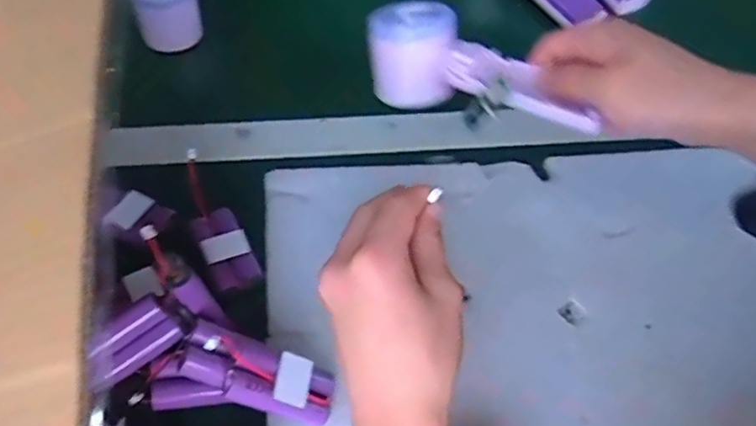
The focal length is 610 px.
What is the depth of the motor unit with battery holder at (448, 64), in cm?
39.7
